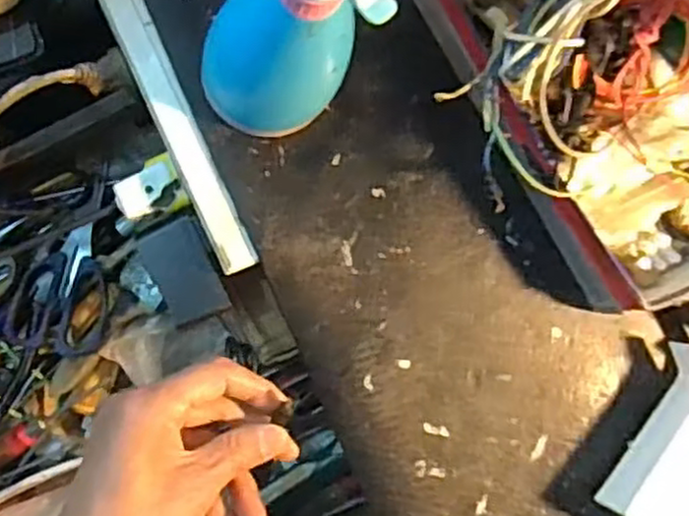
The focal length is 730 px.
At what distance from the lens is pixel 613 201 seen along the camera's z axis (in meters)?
0.48

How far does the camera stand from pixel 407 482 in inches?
18.90

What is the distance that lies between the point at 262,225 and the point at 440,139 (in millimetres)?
128

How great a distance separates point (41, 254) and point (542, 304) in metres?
0.38

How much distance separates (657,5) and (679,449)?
254 mm

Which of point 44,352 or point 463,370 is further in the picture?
point 44,352

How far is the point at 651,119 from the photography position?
18.33 inches

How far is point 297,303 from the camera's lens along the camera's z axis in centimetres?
46.8

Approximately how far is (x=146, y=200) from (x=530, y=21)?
10.17 inches

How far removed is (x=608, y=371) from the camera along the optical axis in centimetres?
50.4

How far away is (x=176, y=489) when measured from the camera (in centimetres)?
36.7

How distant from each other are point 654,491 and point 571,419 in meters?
0.05

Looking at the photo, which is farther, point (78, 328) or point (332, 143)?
point (78, 328)

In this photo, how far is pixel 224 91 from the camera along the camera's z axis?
42.6cm

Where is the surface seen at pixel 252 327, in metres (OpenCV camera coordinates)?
(-0.071, 0.050, 0.538)

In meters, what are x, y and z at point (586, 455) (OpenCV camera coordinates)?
(0.139, 0.118, 0.501)

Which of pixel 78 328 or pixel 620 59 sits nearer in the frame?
pixel 620 59

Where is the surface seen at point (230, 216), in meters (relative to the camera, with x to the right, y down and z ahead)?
(-0.074, -0.027, 0.458)

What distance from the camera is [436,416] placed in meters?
0.48

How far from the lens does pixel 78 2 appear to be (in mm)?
510

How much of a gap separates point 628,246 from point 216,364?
265 millimetres
